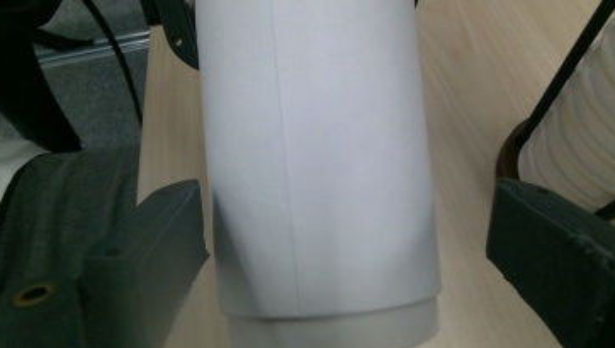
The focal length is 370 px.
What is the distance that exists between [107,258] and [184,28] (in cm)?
8.2

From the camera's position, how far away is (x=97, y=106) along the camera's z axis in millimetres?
1137

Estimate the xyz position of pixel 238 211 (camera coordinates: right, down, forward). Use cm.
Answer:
(-1.9, 1.0, 10.1)

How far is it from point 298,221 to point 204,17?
67 mm

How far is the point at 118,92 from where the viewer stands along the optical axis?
1.156 metres

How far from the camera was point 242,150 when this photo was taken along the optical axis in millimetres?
100

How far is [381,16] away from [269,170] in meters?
0.053

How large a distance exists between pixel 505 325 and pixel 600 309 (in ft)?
0.486

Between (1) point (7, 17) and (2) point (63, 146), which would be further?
(2) point (63, 146)

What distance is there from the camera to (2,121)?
1.093 metres

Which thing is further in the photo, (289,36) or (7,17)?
(7,17)

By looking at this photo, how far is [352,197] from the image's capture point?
0.095m

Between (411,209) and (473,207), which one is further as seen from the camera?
(473,207)

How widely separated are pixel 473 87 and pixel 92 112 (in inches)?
45.77

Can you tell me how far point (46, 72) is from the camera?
4.027ft

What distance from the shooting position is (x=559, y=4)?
31.1 cm

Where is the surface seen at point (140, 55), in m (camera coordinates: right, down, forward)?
(-0.558, -0.397, 1.234)

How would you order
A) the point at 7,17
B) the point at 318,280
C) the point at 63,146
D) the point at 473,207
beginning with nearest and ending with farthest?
the point at 318,280 → the point at 473,207 → the point at 7,17 → the point at 63,146

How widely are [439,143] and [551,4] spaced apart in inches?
7.25

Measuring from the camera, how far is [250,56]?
0.099 metres

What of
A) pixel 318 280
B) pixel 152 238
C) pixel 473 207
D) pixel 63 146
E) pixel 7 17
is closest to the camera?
pixel 152 238

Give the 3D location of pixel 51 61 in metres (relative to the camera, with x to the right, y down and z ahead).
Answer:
(-0.862, -0.378, 1.247)

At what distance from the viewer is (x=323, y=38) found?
0.097 meters
